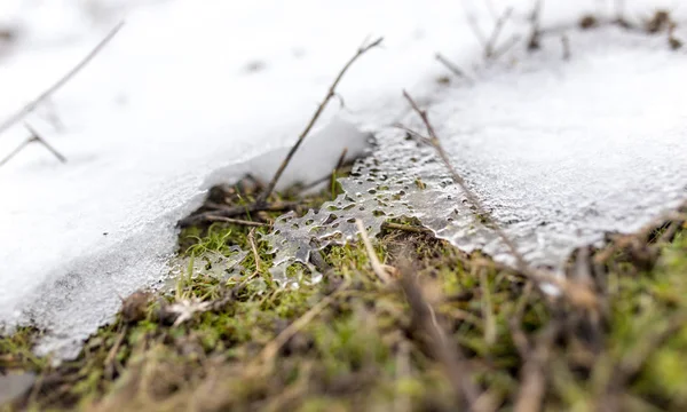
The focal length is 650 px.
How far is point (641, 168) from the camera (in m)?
0.294
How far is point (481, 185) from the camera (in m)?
0.318
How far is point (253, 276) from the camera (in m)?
0.291
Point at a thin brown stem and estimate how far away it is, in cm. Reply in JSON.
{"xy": [314, 120], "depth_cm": 33.1}
